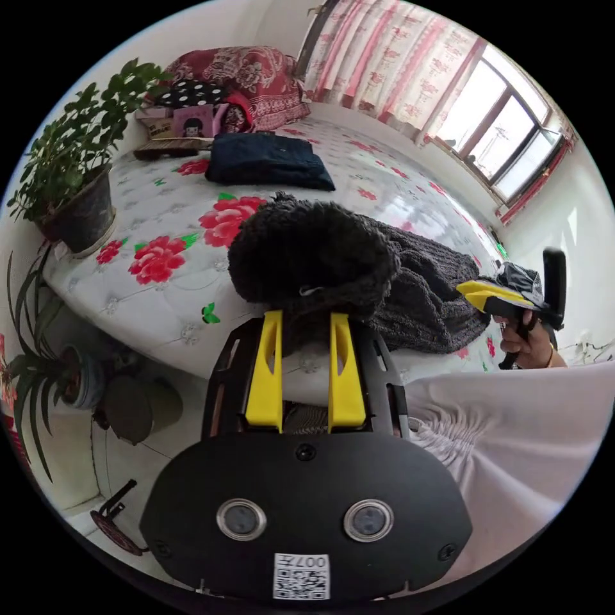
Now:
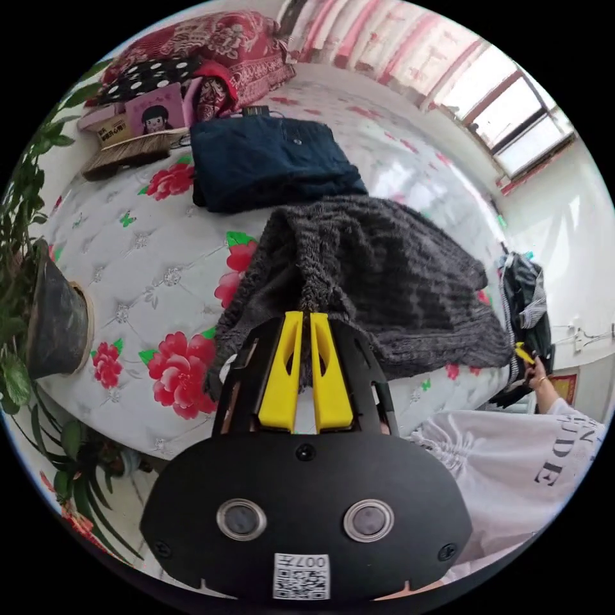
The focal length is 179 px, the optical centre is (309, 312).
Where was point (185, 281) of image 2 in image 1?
[182, 212]
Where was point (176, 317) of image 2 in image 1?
[168, 229]
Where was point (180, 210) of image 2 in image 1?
[195, 180]
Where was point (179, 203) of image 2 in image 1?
[195, 177]
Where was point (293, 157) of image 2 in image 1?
[273, 155]
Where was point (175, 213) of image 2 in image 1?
[191, 181]
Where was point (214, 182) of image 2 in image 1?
[219, 163]
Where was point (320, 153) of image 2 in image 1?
[296, 156]
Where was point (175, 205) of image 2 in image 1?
[193, 178]
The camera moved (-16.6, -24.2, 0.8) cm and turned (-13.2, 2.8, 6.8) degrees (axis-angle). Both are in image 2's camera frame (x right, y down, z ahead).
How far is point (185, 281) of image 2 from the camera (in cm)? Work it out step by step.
Match in image 1: (182, 212)
Lens distortion: too large to triangulate
Depth by eye ≈ 27.6 cm
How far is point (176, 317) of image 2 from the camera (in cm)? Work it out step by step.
Match in image 1: (168, 229)
Lens distortion: too large to triangulate
Depth by eye ≈ 26.1 cm
